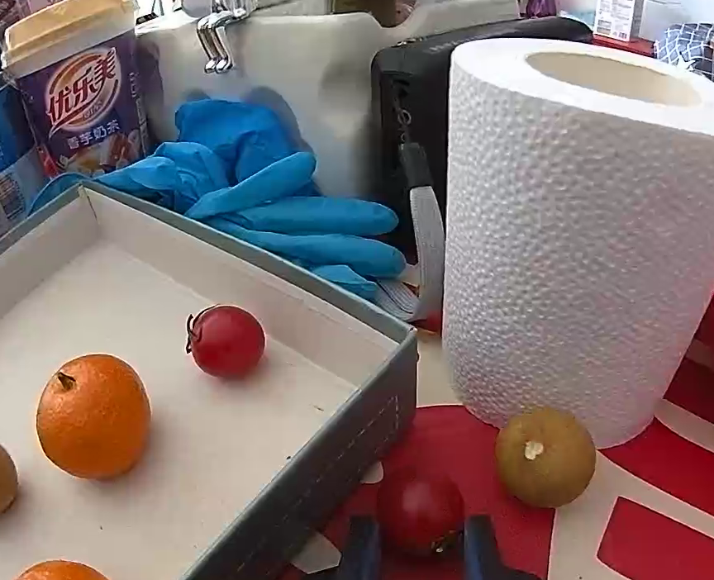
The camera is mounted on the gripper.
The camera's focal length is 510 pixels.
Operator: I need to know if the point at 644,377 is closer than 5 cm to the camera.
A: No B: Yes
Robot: A
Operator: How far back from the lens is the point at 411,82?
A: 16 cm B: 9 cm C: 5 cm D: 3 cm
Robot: A
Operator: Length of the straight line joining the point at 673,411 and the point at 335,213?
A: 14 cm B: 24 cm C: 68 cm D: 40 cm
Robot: A
